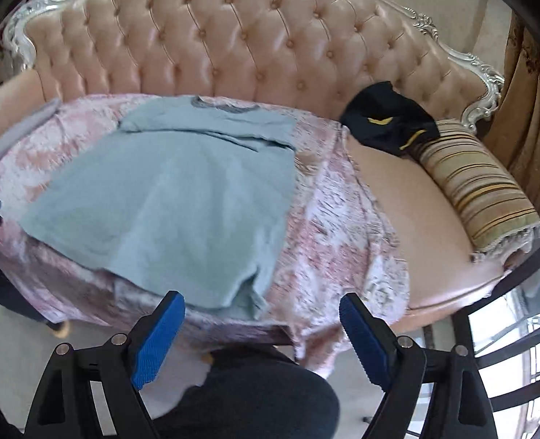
1. Depth check: is the point at (351, 61) in front of the pale blue-grey T-shirt at (177, 200) from the camera's point of view? Return a boolean.
False
2. Along the viewing direction, how far away is the pink-and-white patterned throw at (341, 237), in mm?
About 292mm.
3. how about the point at (289, 278), is it farther than 340mm from the camera
Return a boolean.
False
4. How far back from the lens is the point at (332, 272), in mm?
About 259mm.
5. Is the point at (315, 282) farther from the camera than the point at (120, 85)? Return a boolean.
False
6. Which lies at a shorter distance from the camera: the point at (171, 394) or the point at (152, 186)?
The point at (152, 186).
